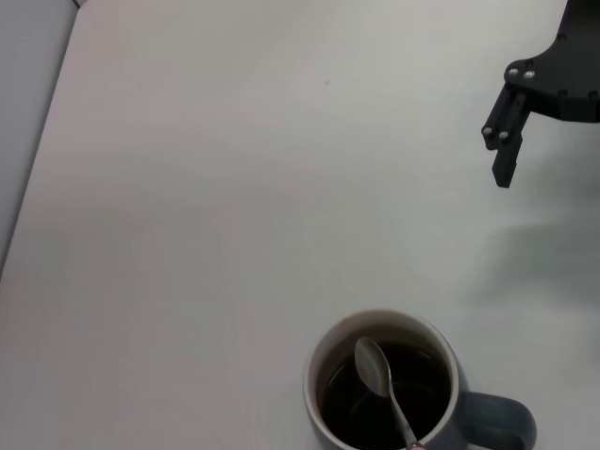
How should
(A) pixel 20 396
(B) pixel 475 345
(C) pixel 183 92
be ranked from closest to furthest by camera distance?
1. (B) pixel 475 345
2. (A) pixel 20 396
3. (C) pixel 183 92

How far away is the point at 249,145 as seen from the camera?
528 mm

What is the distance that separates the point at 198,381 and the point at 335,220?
16.1cm

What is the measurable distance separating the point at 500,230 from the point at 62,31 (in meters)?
0.581

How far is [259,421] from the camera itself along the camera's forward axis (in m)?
0.388

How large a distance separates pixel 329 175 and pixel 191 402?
21.2 centimetres

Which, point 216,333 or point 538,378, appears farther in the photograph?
point 216,333

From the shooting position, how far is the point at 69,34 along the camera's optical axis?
2.352 feet

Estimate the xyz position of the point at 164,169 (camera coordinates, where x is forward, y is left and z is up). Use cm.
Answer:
(54.0, 12.7, 5.2)

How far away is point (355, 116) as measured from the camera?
514mm

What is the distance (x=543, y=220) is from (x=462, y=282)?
0.246 feet

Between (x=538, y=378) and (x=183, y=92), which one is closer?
(x=538, y=378)

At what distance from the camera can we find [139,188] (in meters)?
0.534

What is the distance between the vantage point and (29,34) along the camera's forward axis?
652mm

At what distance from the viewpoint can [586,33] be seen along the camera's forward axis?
329 millimetres

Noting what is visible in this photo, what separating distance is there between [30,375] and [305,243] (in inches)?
9.43

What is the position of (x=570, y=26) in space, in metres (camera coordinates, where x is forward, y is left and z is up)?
(0.335, -0.155, 0.114)

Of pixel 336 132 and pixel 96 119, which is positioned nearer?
pixel 336 132

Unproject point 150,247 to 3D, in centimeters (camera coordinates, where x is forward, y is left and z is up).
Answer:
(49.2, 12.8, -1.9)

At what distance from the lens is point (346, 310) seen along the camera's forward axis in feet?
1.362

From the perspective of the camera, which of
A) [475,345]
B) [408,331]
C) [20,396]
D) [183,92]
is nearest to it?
[408,331]

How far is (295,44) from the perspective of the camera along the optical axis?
0.587m

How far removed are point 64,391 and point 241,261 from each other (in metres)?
0.165
